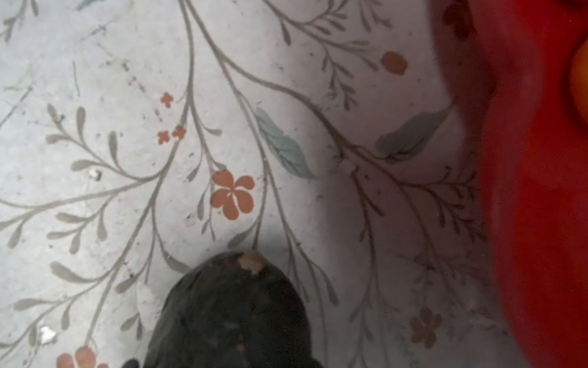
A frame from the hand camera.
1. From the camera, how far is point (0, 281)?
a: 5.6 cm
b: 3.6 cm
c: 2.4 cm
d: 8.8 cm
d
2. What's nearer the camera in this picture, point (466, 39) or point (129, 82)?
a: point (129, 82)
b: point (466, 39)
a
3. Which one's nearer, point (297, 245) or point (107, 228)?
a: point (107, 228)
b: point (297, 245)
a
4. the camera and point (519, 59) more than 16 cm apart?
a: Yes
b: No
b
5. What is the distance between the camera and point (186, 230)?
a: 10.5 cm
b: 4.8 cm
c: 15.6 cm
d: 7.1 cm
a
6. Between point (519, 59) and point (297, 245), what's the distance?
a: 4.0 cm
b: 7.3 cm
b
